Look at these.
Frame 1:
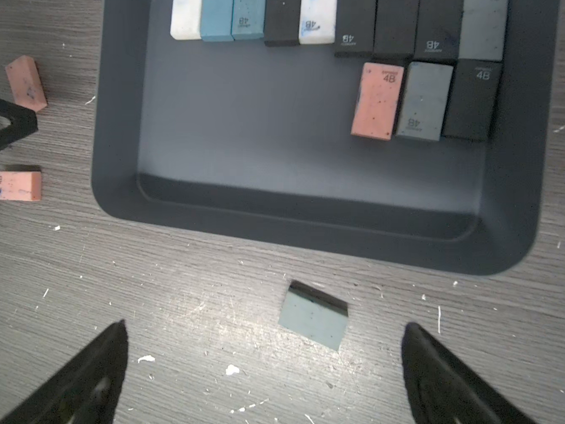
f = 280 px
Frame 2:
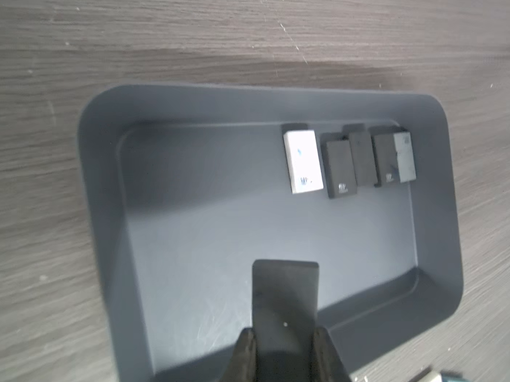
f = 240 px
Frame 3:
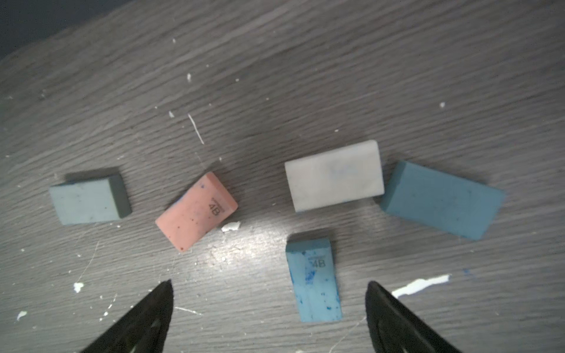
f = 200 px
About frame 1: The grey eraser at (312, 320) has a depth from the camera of 20 cm.
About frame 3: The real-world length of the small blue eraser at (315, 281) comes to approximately 5 cm.
